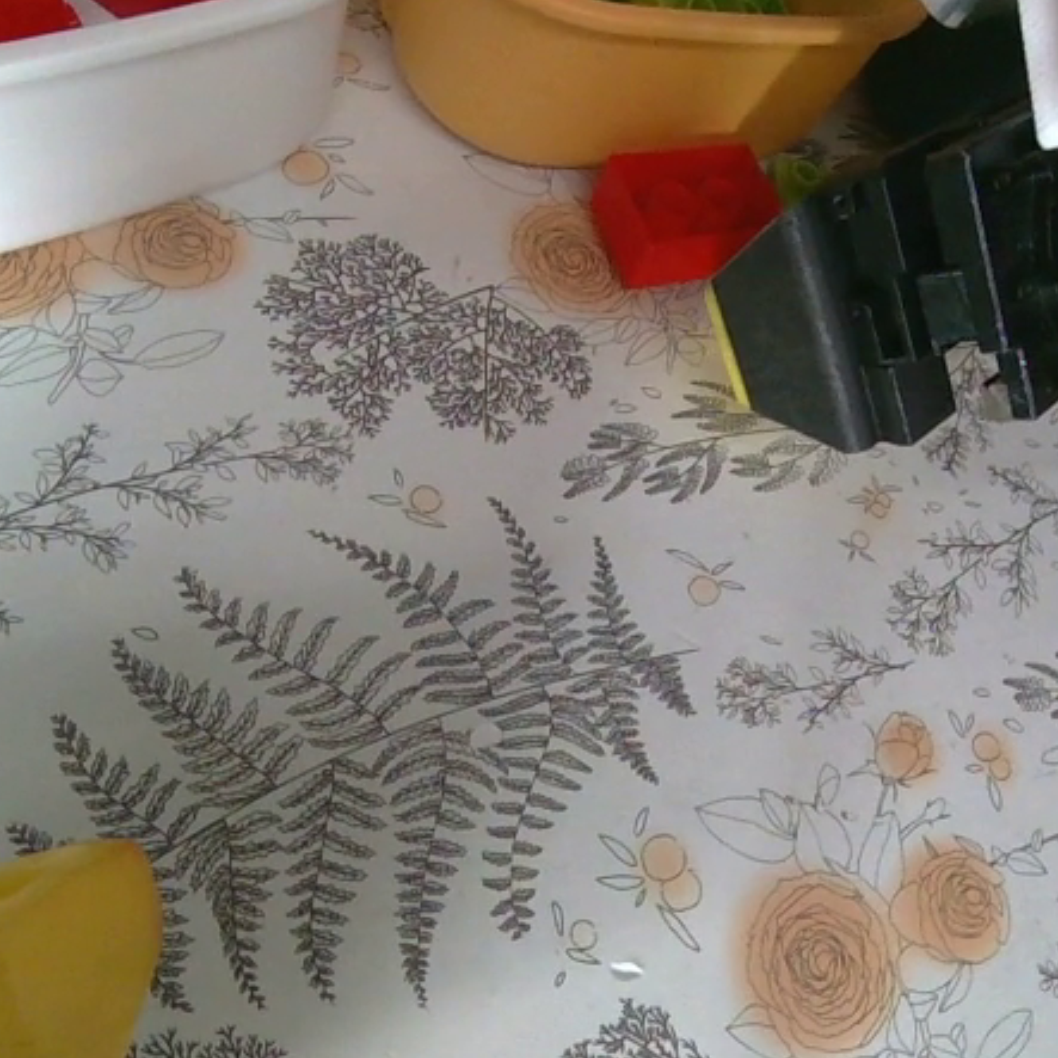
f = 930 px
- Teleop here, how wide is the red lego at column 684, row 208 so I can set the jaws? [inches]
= 1.5
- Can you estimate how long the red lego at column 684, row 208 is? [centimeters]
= 5.3
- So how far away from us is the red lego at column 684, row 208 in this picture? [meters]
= 0.258
